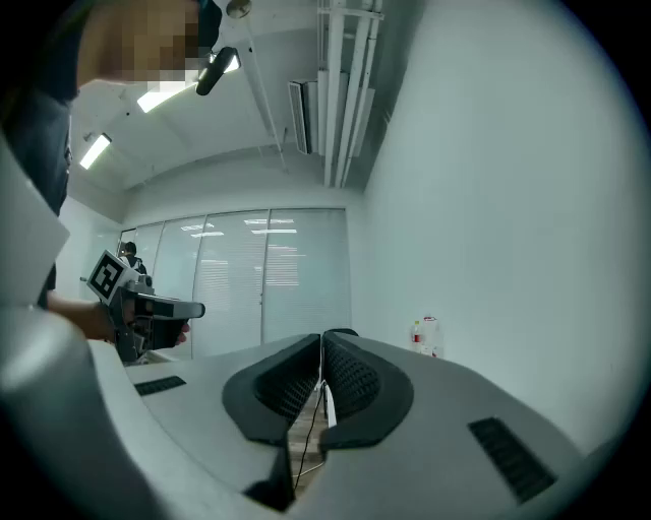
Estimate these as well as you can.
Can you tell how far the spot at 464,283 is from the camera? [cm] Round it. 53 cm
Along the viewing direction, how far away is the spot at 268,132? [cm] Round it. 184 cm
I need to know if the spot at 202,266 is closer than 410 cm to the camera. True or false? true
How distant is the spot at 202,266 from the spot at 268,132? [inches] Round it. 88 in
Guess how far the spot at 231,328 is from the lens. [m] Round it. 1.76 m
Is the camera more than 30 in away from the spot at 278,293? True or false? true
